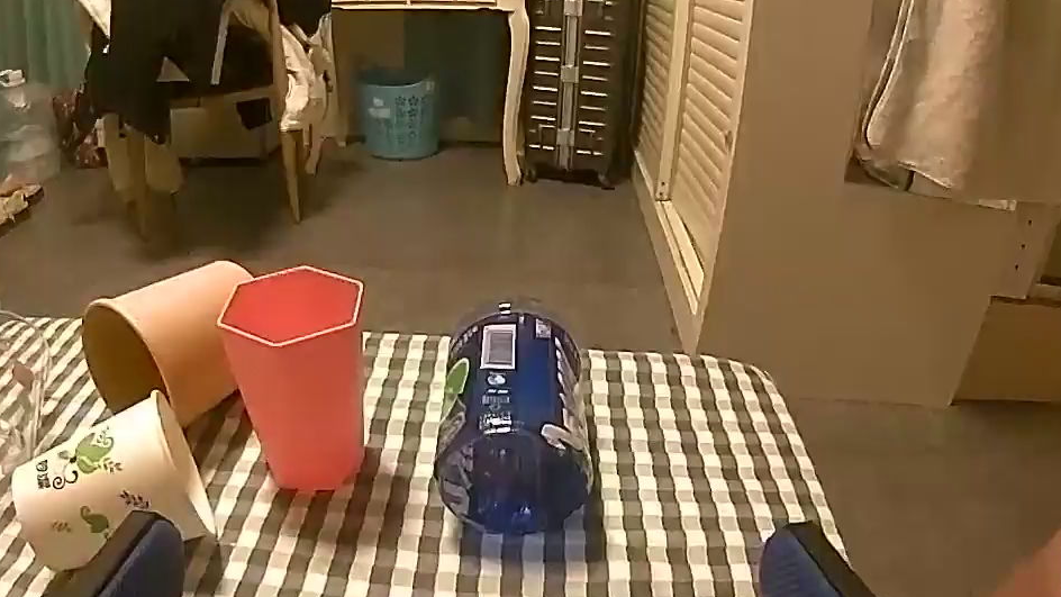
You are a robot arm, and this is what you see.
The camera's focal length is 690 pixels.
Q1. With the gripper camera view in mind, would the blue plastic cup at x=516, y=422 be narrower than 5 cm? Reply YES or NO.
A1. NO

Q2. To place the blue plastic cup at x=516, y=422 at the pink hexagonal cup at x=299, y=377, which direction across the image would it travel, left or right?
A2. left

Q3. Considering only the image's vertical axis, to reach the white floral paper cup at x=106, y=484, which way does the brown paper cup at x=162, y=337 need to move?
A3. down

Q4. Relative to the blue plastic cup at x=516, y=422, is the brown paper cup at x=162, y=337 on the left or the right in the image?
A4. left

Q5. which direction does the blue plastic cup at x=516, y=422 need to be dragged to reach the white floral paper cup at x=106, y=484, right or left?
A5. left

